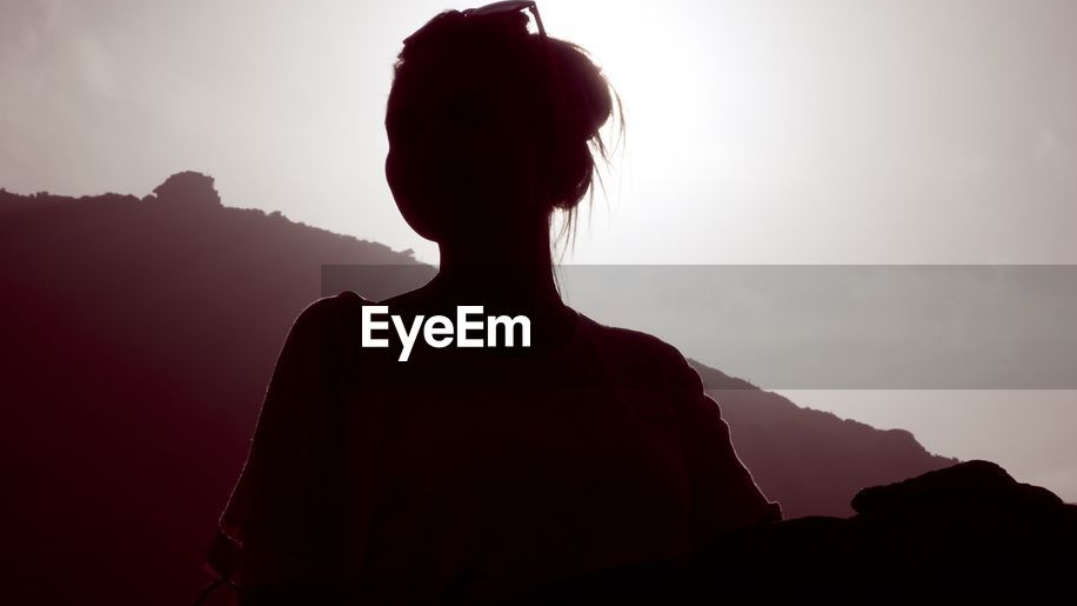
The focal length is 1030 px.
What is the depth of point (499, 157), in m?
0.993
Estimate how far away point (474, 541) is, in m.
0.806
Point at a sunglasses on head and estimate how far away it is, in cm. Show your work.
Position in the image: (497, 12)
Edge pixels: (401, 41), (537, 10)
Apparent size = √((537 − 401)² + (41 − 10)²) = 139 px
Real size ≈ 14.3 cm
Depth = focal length × real size ÷ apparent size = 1030 × 14.3 ÷ 139 = 106.0 cm
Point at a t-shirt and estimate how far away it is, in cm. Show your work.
Position in the image: (482, 459)
Edge pixels: (247, 463), (735, 454)
Apparent size = √((735 − 247)² + (463 − 454)²) = 488 px
Real size ≈ 40.9 cm
Depth = focal length × real size ÷ apparent size = 1030 × 40.9 ÷ 488 = 86.3 cm
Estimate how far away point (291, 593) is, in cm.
76.3
